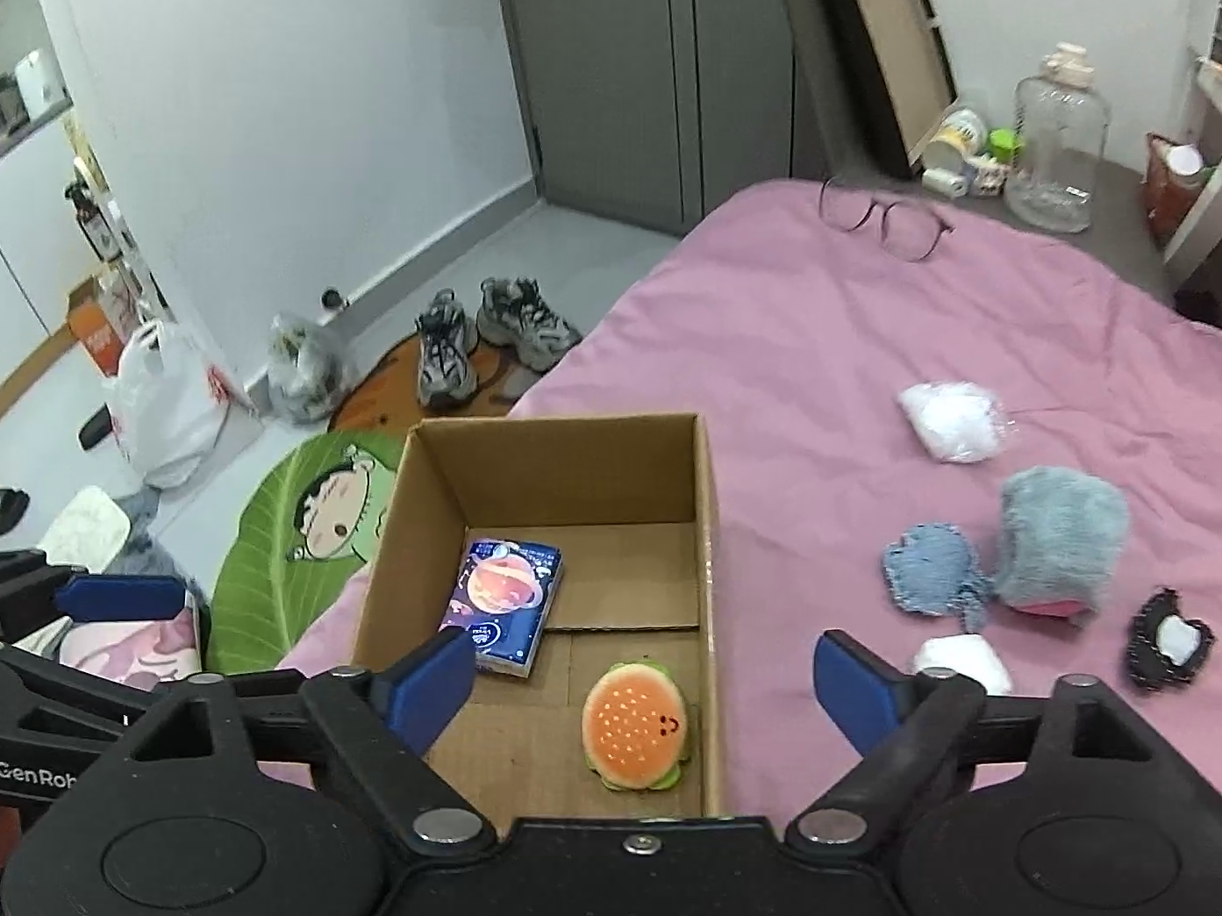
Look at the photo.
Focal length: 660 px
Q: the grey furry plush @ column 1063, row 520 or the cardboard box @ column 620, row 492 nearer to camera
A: The grey furry plush
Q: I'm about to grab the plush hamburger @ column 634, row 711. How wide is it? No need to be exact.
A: Approximately 2 inches
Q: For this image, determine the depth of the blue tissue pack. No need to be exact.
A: Approximately 14 inches
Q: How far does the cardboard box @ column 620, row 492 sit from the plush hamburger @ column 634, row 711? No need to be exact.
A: Approximately 5 inches
